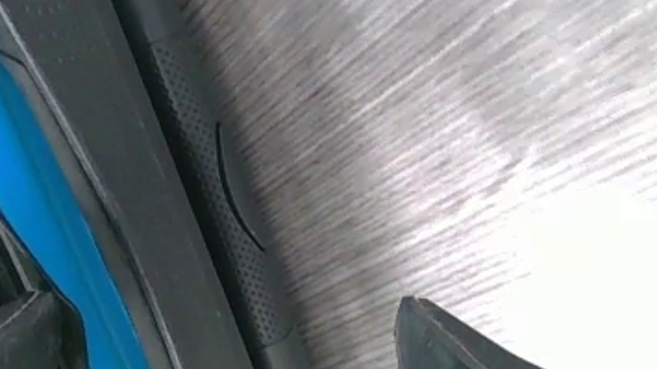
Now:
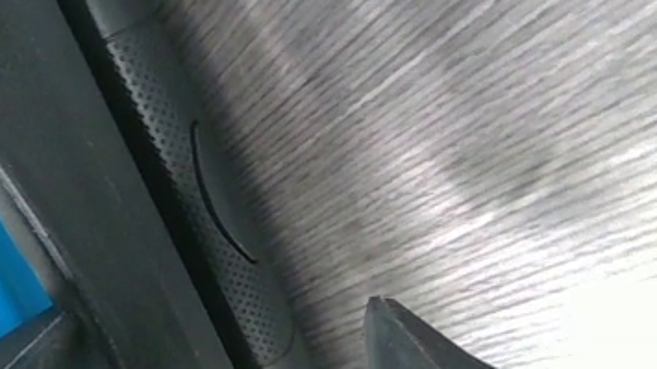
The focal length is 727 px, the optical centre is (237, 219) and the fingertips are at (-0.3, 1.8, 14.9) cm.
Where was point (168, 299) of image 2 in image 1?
[197, 268]
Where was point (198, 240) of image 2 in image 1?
[217, 225]
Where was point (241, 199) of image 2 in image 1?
[250, 197]
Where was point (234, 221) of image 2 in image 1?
[247, 212]
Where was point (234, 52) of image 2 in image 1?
[249, 68]
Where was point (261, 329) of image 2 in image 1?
[267, 310]
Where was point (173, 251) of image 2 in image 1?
[198, 230]
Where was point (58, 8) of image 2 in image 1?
[115, 14]
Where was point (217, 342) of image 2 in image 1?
[231, 315]
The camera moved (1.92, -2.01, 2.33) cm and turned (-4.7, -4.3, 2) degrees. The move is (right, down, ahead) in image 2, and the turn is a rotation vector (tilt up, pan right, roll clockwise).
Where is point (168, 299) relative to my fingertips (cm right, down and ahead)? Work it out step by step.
Match in image 1: (197, 268)
Lens distortion: small
Without the rotation = (197, 268) rotated by (4.7, 4.3, -2) degrees = (252, 209)
Disparity in y = 209 − 299 = -90 px
Pixels from centre = 209 − 219 = -10 px
Depth = (focal length × move down − pixels from centre × move ahead) ÷ disparity = (727 × (-2.01) − (-10) × 2.33) ÷ (-90) = (-1461.27 − (-23.3)) ÷ (-90) = -1437.97 ÷ (-90) = 16.0 cm
Right of the camera = (x − centre x) × depth ÷ focal length = (168 − 237) × 16.0 ÷ 727 = -1.5 cm
Down from the camera = (y − centre y) × depth ÷ focal length = (299 − 219) × 16.0 ÷ 727 = 1.8 cm
Offset = (right, down, depth) − fingertips = (-1.5, 1.8, 16.0) − (-0.3, 1.8, 14.9) = (-1.2, 0.0, 1.1) cm
Between the fingers? maybe
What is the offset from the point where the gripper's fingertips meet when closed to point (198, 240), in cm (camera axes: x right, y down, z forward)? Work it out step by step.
Match in image 1: (217, 225)
Lens distortion: small
Without the rotation = (217, 225) rotated by (4.7, 4.3, -2) degrees = (271, 165)
Disparity in y = 165 − 240 = -75 px
Pixels from centre = 165 − 219 = -54 px
Depth = (focal length × move down − pixels from centre × move ahead) ÷ disparity = (727 × (-2.01) − (-54) × 2.33) ÷ (-75) = (-1461.27 − (-125.82)) ÷ (-75) = -1335.45 ÷ (-75) = 17.8 cm
Right of the camera = (x − centre x) × depth ÷ focal length = (198 − 237) × 17.8 ÷ 727 = -1.0 cm
Down from the camera = (y − centre y) × depth ÷ focal length = (240 − 219) × 17.8 ÷ 727 = 0.5 cm
Offset = (right, down, depth) − fingertips = (-1.0, 0.5, 17.8) − (-0.3, 1.8, 14.9) = (-0.7, -1.3, 2.9) cm
Between the fingers? no
